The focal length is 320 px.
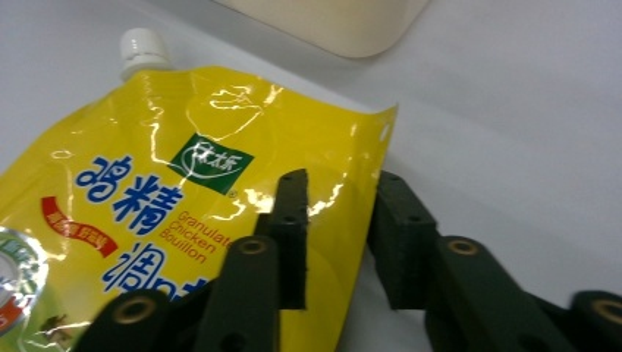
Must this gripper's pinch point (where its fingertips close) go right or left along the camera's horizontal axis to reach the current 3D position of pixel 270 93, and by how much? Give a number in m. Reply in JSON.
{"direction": "left", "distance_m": 0.024}

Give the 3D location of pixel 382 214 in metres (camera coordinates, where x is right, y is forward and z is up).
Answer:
(0.018, 0.081, -0.010)

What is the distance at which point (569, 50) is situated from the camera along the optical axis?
14.1cm

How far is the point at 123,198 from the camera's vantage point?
9.8 centimetres

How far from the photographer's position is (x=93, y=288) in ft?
0.282

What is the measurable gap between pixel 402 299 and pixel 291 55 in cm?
12.7

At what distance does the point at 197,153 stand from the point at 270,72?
0.225 feet

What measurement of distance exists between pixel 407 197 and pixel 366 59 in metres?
0.093

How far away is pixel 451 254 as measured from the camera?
0.064 meters

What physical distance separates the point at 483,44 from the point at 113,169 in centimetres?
16.2

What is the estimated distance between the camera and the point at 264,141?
108 mm

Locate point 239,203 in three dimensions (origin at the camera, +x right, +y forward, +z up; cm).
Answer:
(-2.1, 9.7, -0.8)

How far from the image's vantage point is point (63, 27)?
18.9 centimetres

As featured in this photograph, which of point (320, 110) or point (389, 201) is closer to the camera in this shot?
point (389, 201)

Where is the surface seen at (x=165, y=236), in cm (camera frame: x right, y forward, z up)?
(-4.2, 9.2, -1.8)

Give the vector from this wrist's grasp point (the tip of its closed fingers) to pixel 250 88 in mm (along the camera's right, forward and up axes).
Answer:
(-32, 11, 40)

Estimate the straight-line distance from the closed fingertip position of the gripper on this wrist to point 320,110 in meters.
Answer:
0.030

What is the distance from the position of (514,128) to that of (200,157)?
121 millimetres

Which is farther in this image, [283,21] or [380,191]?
[283,21]

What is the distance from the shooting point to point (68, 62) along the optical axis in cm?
17.5

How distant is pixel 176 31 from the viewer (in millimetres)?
176

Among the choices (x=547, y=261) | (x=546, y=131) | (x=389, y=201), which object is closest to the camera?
(x=389, y=201)

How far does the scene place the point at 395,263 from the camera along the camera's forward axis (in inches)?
2.90

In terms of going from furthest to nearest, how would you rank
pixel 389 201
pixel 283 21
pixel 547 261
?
pixel 283 21
pixel 547 261
pixel 389 201

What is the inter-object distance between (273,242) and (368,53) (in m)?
0.106

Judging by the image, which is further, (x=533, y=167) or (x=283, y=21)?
(x=283, y=21)

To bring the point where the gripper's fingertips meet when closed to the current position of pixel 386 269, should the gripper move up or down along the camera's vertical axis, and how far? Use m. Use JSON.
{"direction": "down", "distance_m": 0.017}
